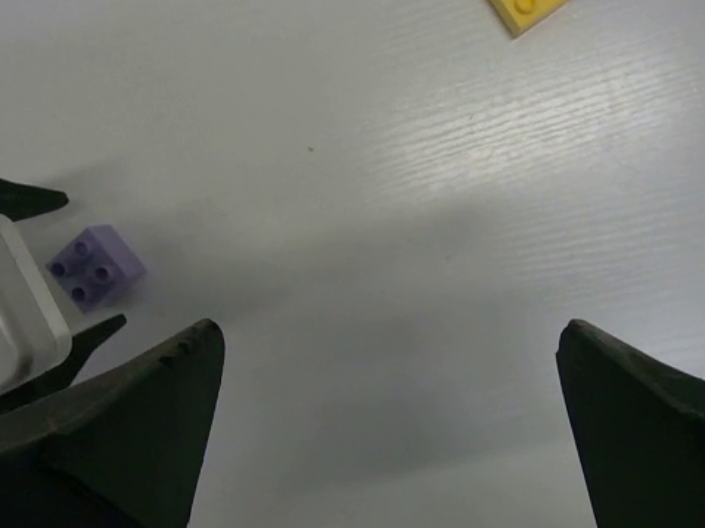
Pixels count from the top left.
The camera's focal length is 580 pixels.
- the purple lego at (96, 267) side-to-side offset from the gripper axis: 5 inches to the left
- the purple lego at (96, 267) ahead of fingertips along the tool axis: 4 inches
